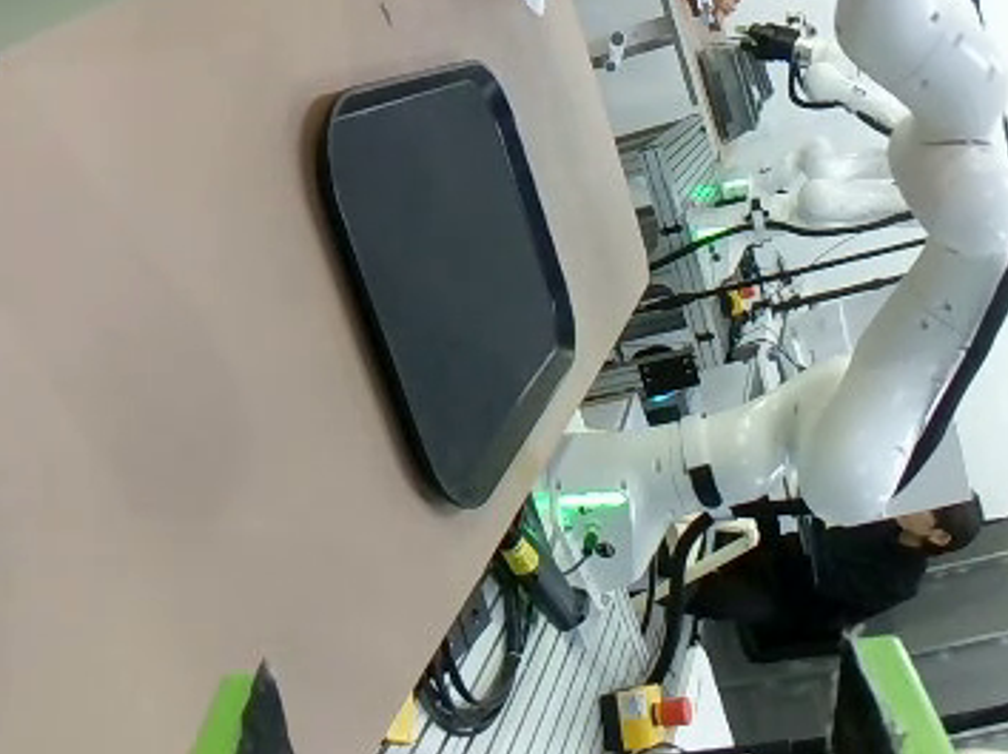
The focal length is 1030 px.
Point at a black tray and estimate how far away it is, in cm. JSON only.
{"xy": [428, 183], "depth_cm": 68.2}
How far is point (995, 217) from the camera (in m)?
0.787
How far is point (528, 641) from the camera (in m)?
1.017
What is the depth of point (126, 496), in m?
0.359
